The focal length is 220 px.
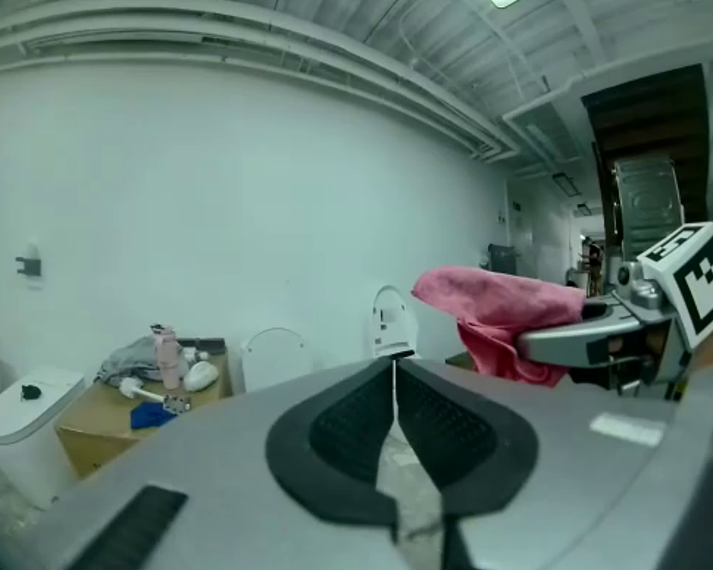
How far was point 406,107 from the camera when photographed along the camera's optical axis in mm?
1540

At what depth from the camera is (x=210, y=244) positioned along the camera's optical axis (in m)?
1.23

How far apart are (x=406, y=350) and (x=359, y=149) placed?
163.3cm

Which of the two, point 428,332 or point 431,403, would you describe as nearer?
point 431,403

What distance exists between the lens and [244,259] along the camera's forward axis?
1324 millimetres

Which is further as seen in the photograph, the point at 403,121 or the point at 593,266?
the point at 593,266

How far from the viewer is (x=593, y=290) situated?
3.48 metres

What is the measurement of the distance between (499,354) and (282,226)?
1433mm

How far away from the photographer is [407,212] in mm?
1802

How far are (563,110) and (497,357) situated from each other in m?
2.75

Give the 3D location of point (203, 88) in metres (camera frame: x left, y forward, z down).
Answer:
(1.112, 1.033, -1.271)

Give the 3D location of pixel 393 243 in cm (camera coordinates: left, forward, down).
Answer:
(-29.6, 176.0, -33.8)

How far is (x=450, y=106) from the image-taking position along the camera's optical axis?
1464 millimetres

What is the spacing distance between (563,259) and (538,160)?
306.0 cm

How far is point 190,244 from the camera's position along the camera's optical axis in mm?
1180

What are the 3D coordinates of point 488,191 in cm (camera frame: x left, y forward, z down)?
(-165.9, 232.7, -115.0)

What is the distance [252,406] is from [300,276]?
1443 millimetres

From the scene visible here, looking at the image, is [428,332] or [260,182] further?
[428,332]

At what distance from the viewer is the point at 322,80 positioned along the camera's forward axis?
1225 mm

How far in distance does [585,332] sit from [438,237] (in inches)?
79.13

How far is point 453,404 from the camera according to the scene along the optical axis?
7.0cm

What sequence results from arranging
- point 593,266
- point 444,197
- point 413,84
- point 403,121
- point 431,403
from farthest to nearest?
point 593,266 > point 444,197 > point 403,121 > point 413,84 > point 431,403

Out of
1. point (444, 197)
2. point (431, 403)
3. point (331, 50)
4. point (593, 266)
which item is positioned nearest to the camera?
point (431, 403)
